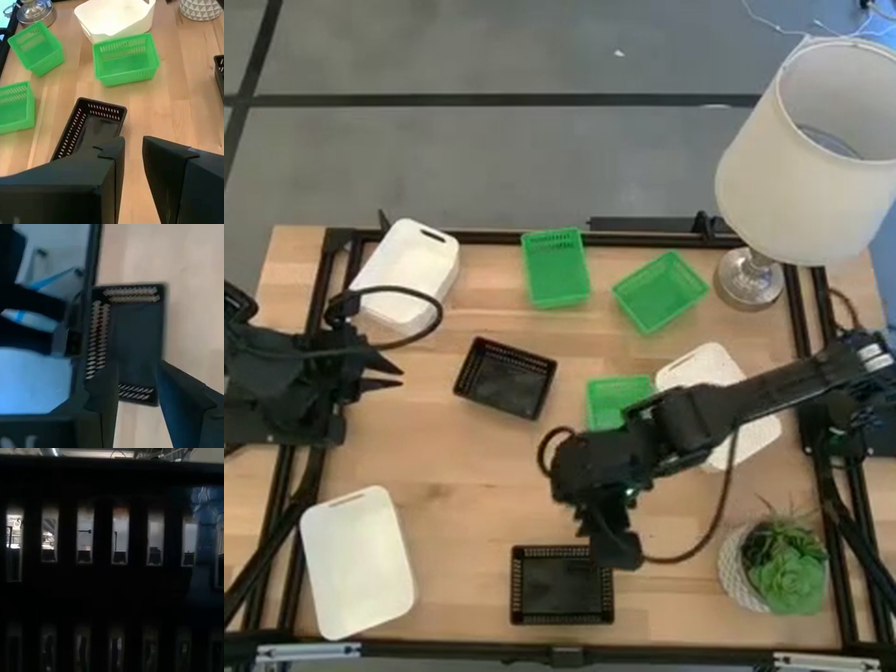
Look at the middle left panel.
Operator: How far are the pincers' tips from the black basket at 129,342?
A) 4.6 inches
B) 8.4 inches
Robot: B) 8.4 inches
